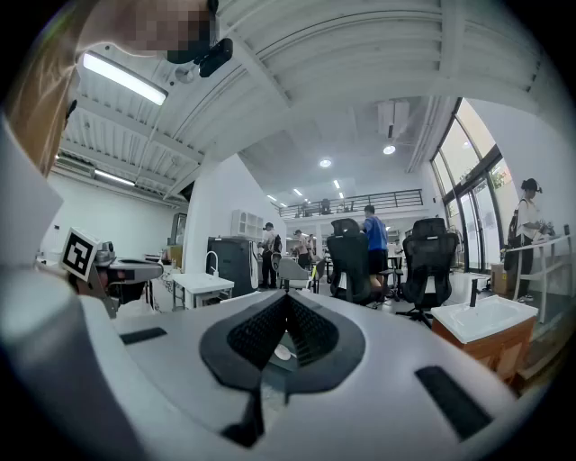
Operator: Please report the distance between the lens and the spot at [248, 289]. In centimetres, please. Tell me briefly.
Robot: The z-distance from the camera to the spot at [248, 289] is 189.4 cm.
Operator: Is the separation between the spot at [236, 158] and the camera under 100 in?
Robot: no
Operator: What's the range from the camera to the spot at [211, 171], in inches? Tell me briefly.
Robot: The estimated depth of the spot at [211, 171] from the camera is 80.6 in.
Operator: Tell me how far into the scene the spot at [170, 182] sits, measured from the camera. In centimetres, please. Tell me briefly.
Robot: Relative to the camera, the spot at [170, 182] sits at a depth of 299.8 cm.
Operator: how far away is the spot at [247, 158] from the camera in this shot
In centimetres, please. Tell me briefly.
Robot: In camera coordinates, the spot at [247, 158] has a depth of 629.5 cm.
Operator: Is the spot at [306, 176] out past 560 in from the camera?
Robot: no
